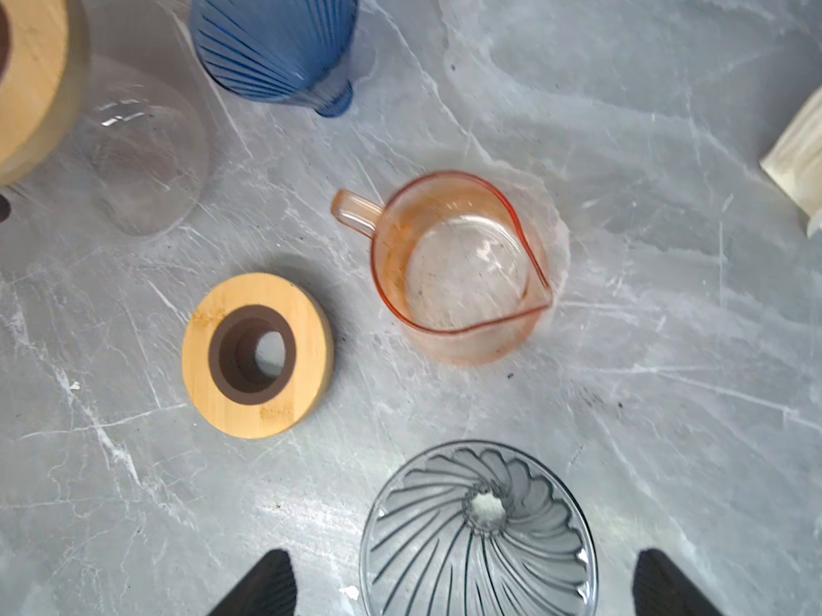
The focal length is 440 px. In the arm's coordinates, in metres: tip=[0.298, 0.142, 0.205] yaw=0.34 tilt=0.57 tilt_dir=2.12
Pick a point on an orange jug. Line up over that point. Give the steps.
Orange jug: at (464, 267)
Going straight down, the gripper lands at: (507, 430)
Offset right in the picture ≈ -0.028 m
Offset up in the picture ≈ 0.101 m
Picture right, in the arm's axes = (cos(yaw), sin(yaw)) = (cos(0.34), sin(0.34)) = (0.943, 0.333)
Picture up, in the arm's axes = (-sin(yaw), cos(yaw)) = (-0.333, 0.943)
Move = offset right × picture right + offset up × picture up = -0.028 × (0.943, 0.333) + 0.101 × (-0.333, 0.943) = (-0.060, 0.086) m
New position = tip + move = (0.298, 0.142) + (-0.060, 0.086) = (0.238, 0.228) m
Length of the move = √((-0.060)² + 0.086²) = 0.105 m
Lined up already (within 0.02 m)? 0.105 ≥ 0.02, so no
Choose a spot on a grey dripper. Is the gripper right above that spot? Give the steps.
Grey dripper: at (478, 569)
Going straight down, the gripper lands at: (507, 430)
Offset right in the picture ≈ -0.019 m
Offset up in the picture ≈ -0.080 m
Picture right, in the arm's axes = (cos(yaw), sin(yaw)) = (cos(0.34), sin(0.34)) = (0.943, 0.333)
Picture up, in the arm's axes = (-sin(yaw), cos(yaw)) = (-0.333, 0.943)
Move = offset right × picture right + offset up × picture up = -0.019 × (0.943, 0.333) + (-0.080) × (-0.333, 0.943) = (0.009, -0.082) m
New position = tip + move = (0.298, 0.142) + (0.009, -0.082) = (0.307, 0.060) m
Length of the move = √(0.009² + (-0.082)²) = 0.082 m
Lined up (within 0.02 m)? 0.082 ≥ 0.02, so no
